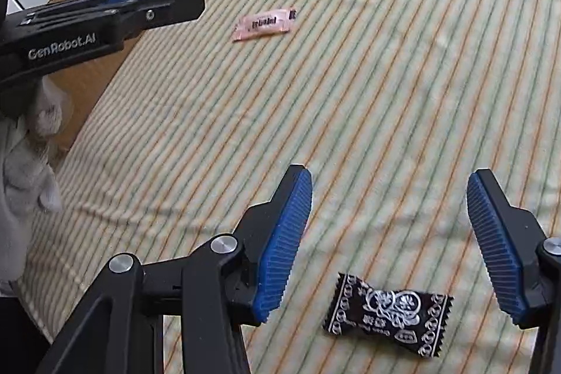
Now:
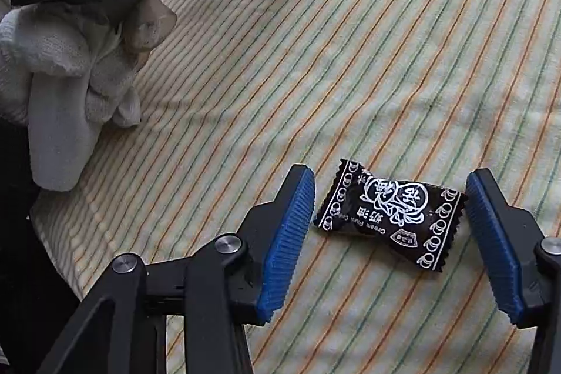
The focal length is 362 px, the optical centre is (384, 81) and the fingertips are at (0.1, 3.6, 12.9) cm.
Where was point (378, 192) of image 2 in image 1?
[378, 302]
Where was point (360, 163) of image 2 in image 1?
[357, 275]
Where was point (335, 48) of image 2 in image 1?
[318, 162]
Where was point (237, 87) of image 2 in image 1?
[227, 199]
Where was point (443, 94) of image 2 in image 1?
[422, 209]
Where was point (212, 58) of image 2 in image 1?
[195, 164]
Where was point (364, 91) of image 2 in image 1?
[351, 207]
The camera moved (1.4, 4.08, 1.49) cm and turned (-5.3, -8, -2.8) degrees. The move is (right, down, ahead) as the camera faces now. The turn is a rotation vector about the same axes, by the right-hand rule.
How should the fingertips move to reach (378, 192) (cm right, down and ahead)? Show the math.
In image 1: (378, 302)
Lens distortion: too large to triangulate
Depth by eye ≈ 12.8 cm
Right of the camera = (x - centre x) · depth / focal length = (378 - 384) · 12.8 / 362 = -0.2 cm
Down from the camera = (y - centre y) · depth / focal length = (192 - 81) · 12.8 / 362 = 3.9 cm
Offset = (right, down, depth) - fingertips = (-0.2, 3.9, 12.8) - (0.1, 3.6, 12.9) = (-0.3, 0.3, -0.1) cm
If I closed now, would that point be between the fingertips? yes
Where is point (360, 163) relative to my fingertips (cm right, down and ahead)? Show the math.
In image 1: (357, 275)
Lens distortion: too large to triangulate
Depth by eye ≈ 14.1 cm
Right of the camera = (x - centre x) · depth / focal length = (360 - 384) · 14.1 / 362 = -0.9 cm
Down from the camera = (y - centre y) · depth / focal length = (163 - 81) · 14.1 / 362 = 3.2 cm
Offset = (right, down, depth) - fingertips = (-0.9, 3.2, 14.1) - (0.1, 3.6, 12.9) = (-1.0, -0.4, 1.2) cm
If I closed now, would that point be between the fingertips? maybe
